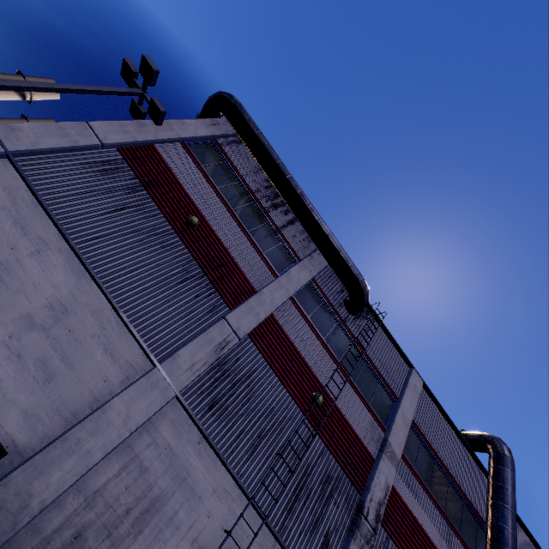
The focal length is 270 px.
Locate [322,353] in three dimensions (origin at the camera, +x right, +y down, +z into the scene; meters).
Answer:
(2.01, 3.29, 11.39)

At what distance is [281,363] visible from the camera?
32.9 feet

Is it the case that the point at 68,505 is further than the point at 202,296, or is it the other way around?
the point at 202,296

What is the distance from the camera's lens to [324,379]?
10.9 m

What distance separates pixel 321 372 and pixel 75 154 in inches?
451

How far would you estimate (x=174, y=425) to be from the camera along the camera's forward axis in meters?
7.28

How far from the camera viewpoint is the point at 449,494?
12555 millimetres

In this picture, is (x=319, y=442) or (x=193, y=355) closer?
(x=193, y=355)

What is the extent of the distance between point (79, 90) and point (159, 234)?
5168 mm

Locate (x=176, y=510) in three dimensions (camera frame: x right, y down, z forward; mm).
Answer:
(-2358, 5673, 6590)

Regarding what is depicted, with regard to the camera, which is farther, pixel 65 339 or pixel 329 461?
pixel 329 461

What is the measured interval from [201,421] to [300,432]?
360 cm

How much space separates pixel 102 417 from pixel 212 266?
5.40 metres

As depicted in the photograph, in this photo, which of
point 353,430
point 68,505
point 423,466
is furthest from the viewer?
point 423,466

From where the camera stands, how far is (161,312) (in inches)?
326

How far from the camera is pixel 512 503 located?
1164 centimetres

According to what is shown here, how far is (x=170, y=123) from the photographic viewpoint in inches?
448

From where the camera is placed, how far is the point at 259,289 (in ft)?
35.5

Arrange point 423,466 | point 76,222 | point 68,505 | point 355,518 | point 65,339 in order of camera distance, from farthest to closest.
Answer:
point 423,466 → point 355,518 → point 76,222 → point 65,339 → point 68,505

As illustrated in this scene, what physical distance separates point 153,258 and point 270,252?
5.04 meters

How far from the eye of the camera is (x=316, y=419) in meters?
9.94

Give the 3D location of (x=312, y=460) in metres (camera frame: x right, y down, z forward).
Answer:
(1.28, 6.21, 9.18)

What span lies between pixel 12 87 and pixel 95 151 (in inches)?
90.4
